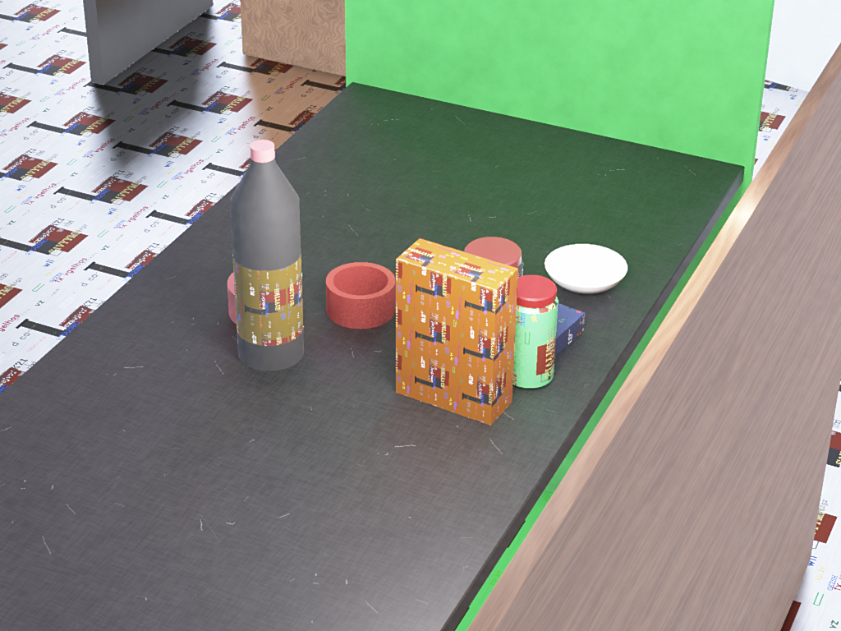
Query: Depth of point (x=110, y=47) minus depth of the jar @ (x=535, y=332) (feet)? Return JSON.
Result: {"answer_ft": 8.1}
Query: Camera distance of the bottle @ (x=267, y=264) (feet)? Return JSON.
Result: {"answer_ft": 7.5}
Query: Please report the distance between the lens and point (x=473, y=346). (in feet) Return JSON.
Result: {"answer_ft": 7.3}
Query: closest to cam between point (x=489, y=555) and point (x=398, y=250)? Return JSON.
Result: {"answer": "point (x=489, y=555)"}
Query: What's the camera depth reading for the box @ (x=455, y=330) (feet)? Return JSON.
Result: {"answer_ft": 7.3}
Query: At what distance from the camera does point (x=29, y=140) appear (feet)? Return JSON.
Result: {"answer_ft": 14.9}
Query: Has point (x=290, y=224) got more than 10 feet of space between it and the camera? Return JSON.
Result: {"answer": false}
